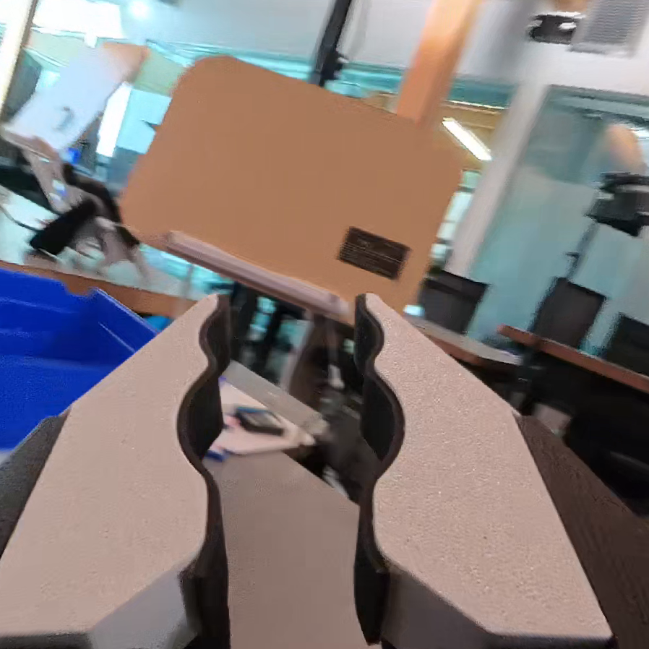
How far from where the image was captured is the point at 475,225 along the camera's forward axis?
418.2 cm

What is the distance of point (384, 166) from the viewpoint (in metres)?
0.645

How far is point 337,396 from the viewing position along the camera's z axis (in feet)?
7.305

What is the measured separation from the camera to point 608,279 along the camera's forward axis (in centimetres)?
370.0

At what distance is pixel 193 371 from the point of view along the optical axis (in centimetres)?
10.4

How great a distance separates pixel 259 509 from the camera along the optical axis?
45.7 centimetres

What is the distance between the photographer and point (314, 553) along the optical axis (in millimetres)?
428

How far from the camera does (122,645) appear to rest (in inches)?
2.43
